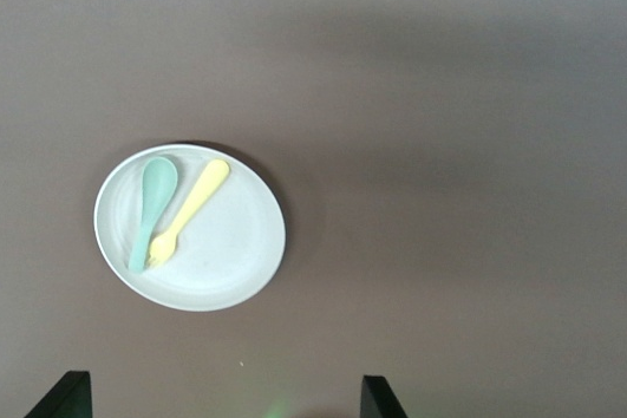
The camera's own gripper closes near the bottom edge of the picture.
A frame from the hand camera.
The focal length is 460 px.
[request] How would you describe where the fork near <189, 213> is, relative to the fingers, on all three gripper axes, in inches? Reply in plain English.
[reply] Estimate: 2.4 in to the left, 2.0 in up and 12.7 in forward.
[request] left/right + up/down from the gripper axis to the spoon near <151, 209>
(Unit: inches) Answer in a sentence.
[reply] The move is 3.9 in to the left and 2.1 in up.
[request] Robot self-check: advance 6.6 in in gripper direction; still short of the plate near <229, 254>? (Y/N)
[reply] Y
[request] In the wrist image, what vertical offset does the plate near <229, 254> have from the end effector's pointing axis, in inches? Tell me briefly.
[reply] About 0.1 in up.
[request] Please estimate how far the spoon near <151, 209> lies ahead of the gripper tips along its pointing axis. (Unit: inches) Tell me briefly.
[reply] 12.4 in from the fingertips.
